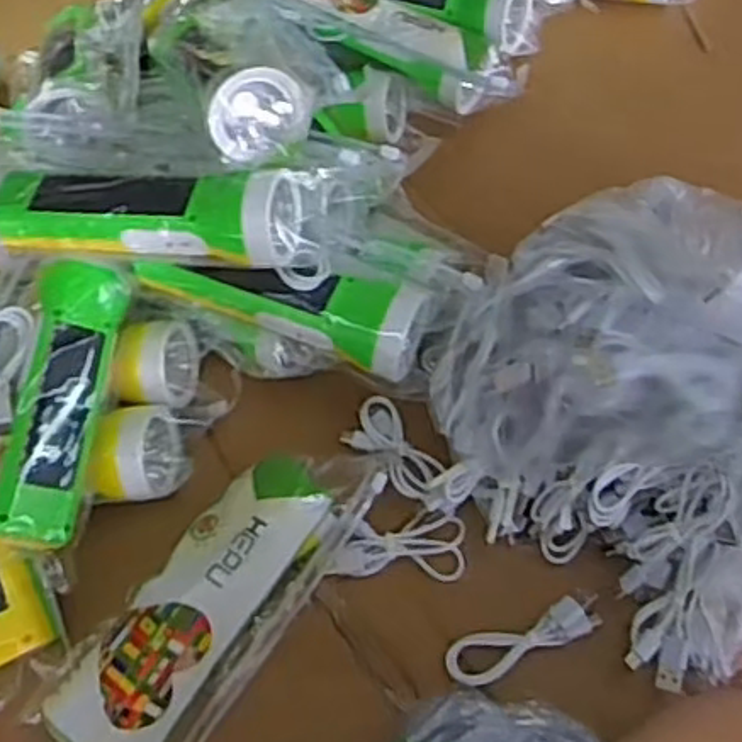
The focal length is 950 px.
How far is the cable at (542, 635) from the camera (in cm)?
49.5
